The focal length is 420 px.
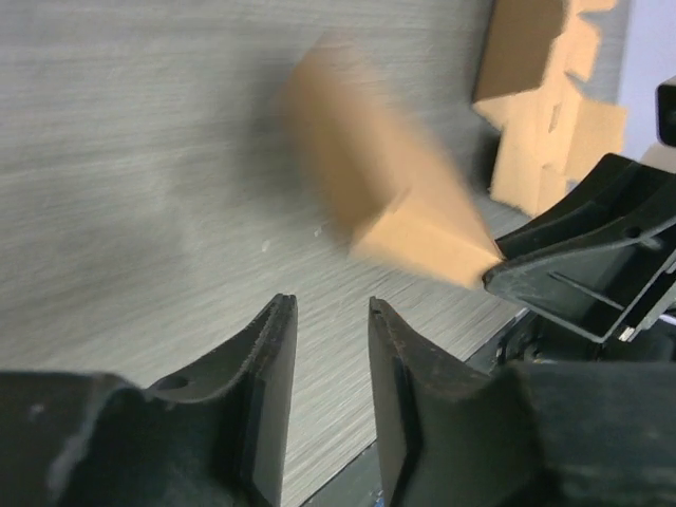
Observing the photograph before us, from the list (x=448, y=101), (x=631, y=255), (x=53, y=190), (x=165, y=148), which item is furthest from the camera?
(x=448, y=101)

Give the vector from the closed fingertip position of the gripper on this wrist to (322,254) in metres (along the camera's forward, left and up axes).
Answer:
(0.086, 0.006, 0.019)

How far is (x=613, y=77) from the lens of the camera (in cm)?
56.5

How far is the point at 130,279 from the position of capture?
0.534ft

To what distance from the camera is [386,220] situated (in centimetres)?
14.4

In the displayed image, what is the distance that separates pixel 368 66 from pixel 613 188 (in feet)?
0.542

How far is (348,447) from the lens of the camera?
288mm

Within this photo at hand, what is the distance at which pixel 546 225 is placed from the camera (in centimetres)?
24.9

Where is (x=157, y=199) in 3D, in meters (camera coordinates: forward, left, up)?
(0.165, 0.072, 0.023)

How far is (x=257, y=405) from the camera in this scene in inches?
3.20

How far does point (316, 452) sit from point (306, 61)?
0.230 metres

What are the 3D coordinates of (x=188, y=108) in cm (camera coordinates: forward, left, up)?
(16.6, 6.1, 5.9)

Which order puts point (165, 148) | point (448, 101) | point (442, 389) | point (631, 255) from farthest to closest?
1. point (448, 101)
2. point (631, 255)
3. point (165, 148)
4. point (442, 389)

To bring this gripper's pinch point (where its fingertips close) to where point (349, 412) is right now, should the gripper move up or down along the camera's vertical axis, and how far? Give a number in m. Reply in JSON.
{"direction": "down", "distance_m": 0.088}

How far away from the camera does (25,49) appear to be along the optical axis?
0.418ft

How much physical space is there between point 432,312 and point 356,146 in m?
0.214

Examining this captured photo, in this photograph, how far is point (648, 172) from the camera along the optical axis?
0.246 metres

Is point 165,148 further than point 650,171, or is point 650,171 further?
point 650,171

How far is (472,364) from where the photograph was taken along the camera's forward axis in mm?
409

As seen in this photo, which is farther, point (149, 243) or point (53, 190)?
point (149, 243)

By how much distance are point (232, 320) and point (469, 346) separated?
269mm

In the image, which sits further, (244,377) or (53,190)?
(53,190)

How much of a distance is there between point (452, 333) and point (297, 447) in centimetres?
17.7

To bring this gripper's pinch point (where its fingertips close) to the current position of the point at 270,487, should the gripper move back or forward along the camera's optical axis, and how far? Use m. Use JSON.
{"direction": "back", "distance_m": 0.048}

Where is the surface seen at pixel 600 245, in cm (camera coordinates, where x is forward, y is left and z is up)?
(21.9, -13.9, 0.5)

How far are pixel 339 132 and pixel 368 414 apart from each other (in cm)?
21.4

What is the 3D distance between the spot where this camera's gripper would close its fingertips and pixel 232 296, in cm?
6.8
